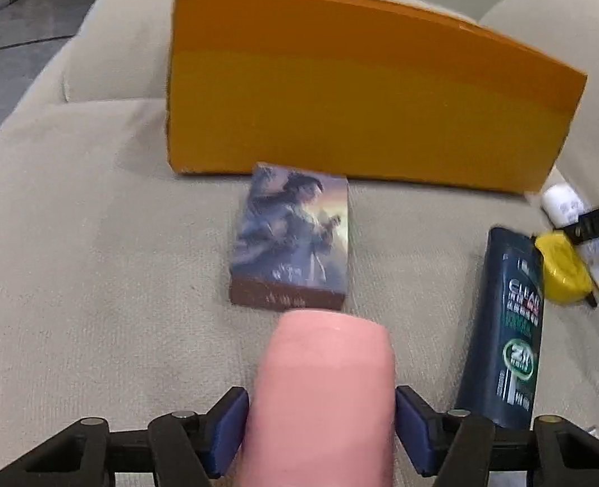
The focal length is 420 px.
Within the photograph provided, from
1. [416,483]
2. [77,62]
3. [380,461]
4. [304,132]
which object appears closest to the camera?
[380,461]

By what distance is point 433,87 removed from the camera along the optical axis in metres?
0.23

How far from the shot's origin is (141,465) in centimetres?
8.5

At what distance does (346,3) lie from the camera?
0.20 metres

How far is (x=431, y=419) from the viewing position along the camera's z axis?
100 millimetres

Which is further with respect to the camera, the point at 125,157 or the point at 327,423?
the point at 125,157

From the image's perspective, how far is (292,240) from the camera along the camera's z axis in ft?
0.66

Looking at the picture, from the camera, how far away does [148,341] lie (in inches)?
6.92

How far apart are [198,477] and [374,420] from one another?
2.37 inches

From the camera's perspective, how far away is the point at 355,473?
99 mm

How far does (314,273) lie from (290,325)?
0.05m

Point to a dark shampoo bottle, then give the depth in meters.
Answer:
(508, 331), 0.174 meters

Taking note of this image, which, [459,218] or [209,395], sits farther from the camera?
[459,218]

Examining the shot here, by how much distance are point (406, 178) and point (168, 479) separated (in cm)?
24.7

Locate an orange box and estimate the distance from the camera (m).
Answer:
(356,90), 0.229 m

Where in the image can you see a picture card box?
(292, 239)

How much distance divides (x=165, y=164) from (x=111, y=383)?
15.4 centimetres

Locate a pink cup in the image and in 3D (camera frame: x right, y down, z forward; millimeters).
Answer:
[323,404], at (7, 45, 113)

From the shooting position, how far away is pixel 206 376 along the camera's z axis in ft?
0.55

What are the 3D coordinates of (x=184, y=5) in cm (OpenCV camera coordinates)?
(-5.9, -12.1, 18.3)

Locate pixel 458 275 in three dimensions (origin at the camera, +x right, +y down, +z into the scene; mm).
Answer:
(95, 18, 240)
